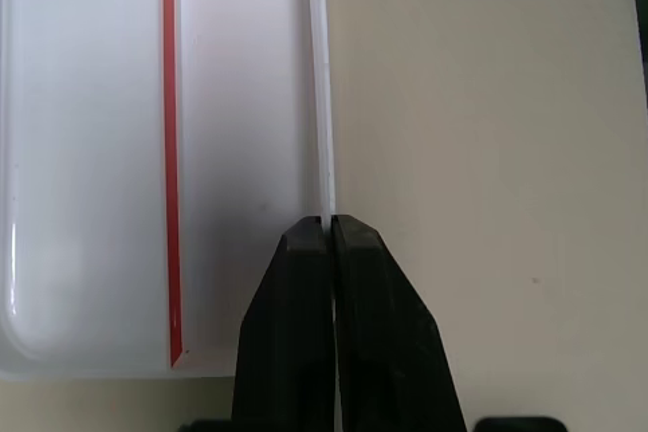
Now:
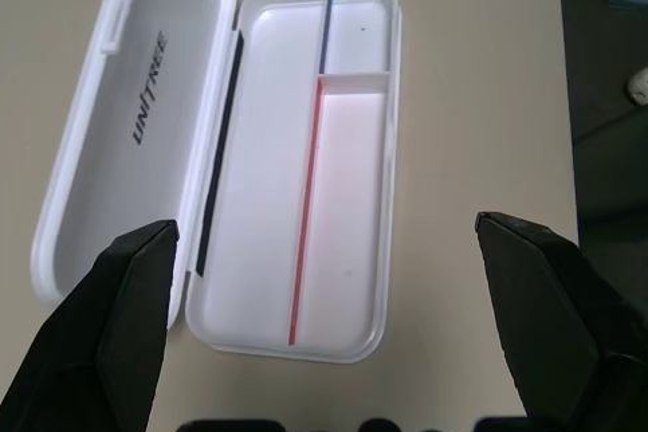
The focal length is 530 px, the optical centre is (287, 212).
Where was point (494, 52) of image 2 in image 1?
out of view
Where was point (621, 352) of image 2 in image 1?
on the gripper
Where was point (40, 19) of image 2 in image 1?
out of view
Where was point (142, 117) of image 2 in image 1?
out of view
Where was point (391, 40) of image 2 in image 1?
out of view
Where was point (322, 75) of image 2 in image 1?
out of view
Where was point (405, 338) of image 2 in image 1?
hidden
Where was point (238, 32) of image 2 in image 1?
out of view
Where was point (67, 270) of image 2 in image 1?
out of view
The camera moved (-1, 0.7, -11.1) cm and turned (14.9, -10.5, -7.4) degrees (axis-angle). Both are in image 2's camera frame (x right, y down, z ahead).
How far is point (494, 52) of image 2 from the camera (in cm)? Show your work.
In image 1: out of view, so can't triangulate
Depth by eye ≈ 26.0 cm
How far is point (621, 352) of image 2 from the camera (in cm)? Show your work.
In image 1: it moves with the camera, so can't triangulate
Depth by eye ≈ 7.7 cm
